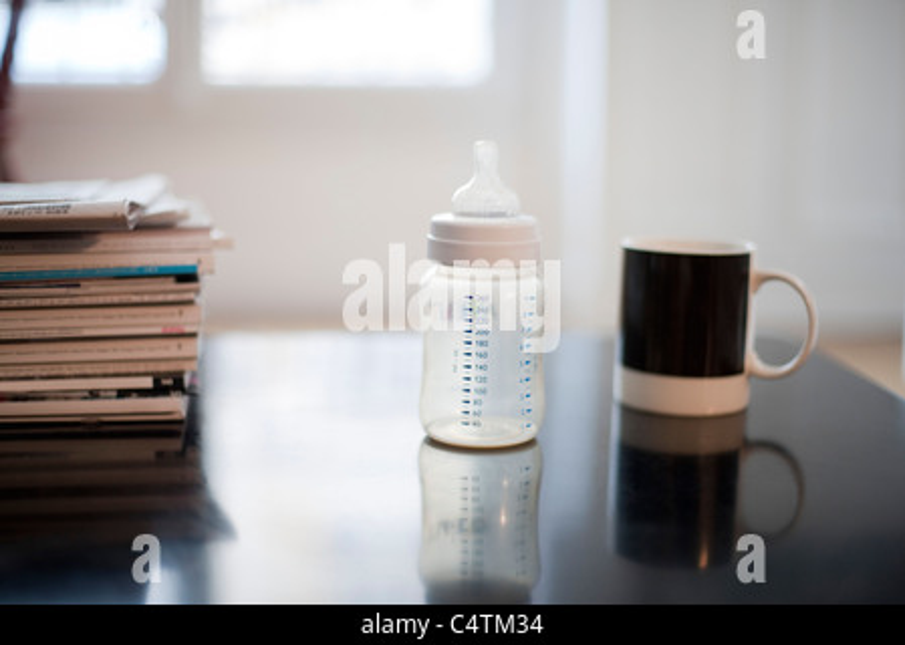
How wide is the mug handle at pixel <809, 339> where the fingers would close on it? Answer: 0.039m
So how long's the white rim of mug at pixel <690, 246>? Answer: 0.084m
What is the direct line distance between the dark mug at pixel <694, 327> and the mug handle at pixel <809, 339>? Answer: 0.077m
